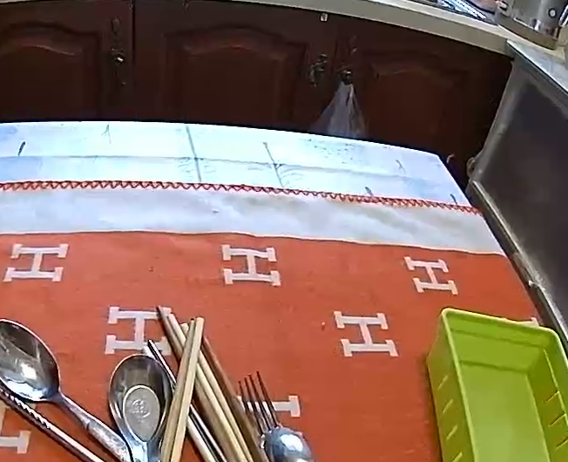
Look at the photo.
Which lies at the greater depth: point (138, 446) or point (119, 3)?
Point (119, 3).

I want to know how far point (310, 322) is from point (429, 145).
About 0.834 meters.

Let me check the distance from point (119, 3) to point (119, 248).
About 0.580 meters.

